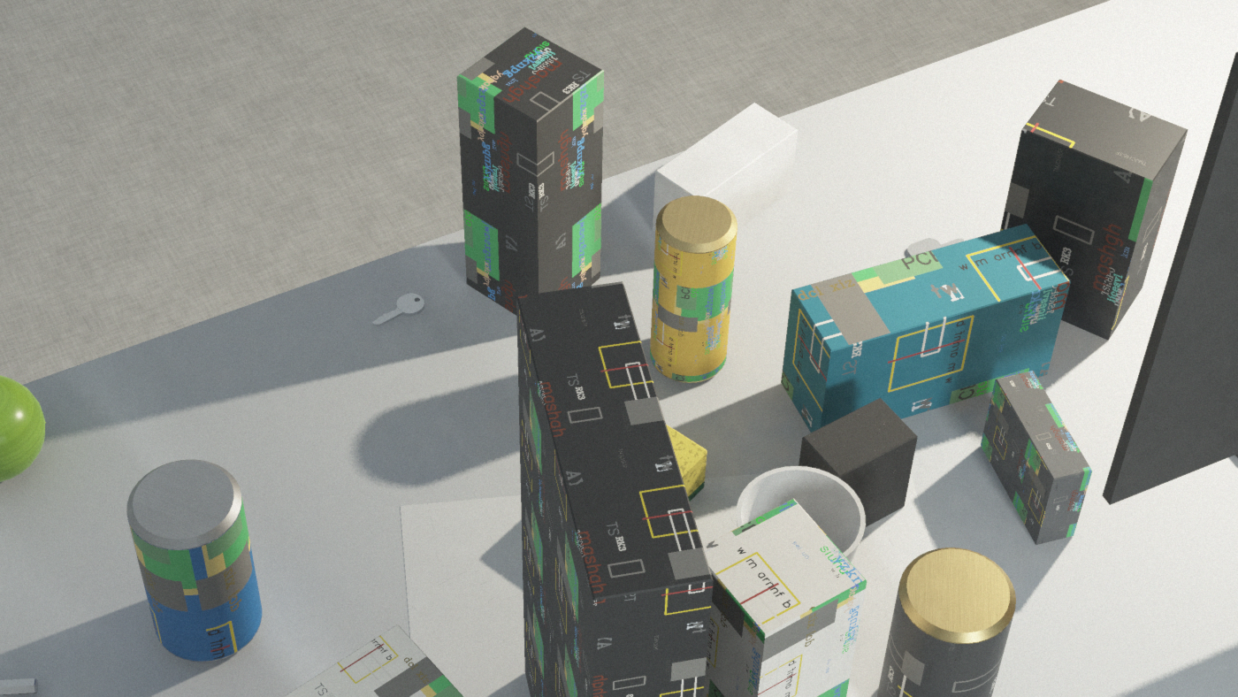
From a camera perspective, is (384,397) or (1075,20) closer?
(384,397)

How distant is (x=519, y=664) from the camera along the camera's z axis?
1303 mm

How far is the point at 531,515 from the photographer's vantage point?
44.48 inches

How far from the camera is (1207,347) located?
1184 millimetres

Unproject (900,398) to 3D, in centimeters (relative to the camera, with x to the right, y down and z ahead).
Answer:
(18.9, 3.3, 142.4)

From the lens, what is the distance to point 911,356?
4.577 ft

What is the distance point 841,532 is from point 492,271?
13.04 inches

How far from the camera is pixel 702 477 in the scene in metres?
1.387

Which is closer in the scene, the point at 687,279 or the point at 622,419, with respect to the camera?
the point at 622,419

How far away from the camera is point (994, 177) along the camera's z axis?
160.7cm

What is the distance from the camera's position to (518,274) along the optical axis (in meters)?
1.467

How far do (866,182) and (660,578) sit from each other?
28.32 inches

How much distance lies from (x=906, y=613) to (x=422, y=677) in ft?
0.945

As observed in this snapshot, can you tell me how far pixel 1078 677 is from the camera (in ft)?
4.283

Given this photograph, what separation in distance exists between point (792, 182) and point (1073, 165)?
255mm

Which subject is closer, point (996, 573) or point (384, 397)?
point (996, 573)

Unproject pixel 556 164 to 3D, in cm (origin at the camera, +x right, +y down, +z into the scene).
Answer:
(-4.1, -12.0, 139.5)
